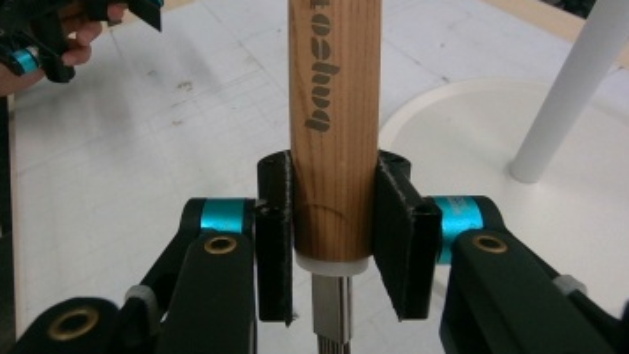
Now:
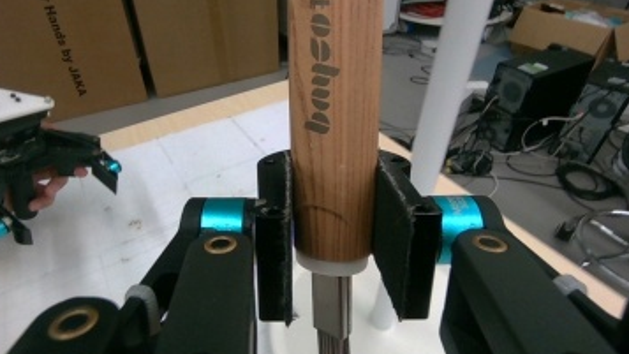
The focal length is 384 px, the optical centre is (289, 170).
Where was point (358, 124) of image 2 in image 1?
moved
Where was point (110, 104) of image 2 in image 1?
hidden
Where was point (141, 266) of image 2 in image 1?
[197, 130]
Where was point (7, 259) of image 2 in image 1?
[48, 126]
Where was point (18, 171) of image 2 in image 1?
[38, 1]
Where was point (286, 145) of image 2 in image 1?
out of view
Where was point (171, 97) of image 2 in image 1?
hidden
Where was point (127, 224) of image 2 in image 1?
[176, 87]
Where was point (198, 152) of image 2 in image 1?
[250, 9]
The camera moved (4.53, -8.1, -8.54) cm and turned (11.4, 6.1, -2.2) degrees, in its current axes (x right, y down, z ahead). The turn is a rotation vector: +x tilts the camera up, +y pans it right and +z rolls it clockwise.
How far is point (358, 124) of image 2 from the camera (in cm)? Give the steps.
Match in image 1: it moved, so can't triangulate
Estimated depth ≈ 9.0 cm
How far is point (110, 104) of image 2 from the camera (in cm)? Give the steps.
Match in image 1: hidden, so can't triangulate
Estimated depth ≈ 196.2 cm
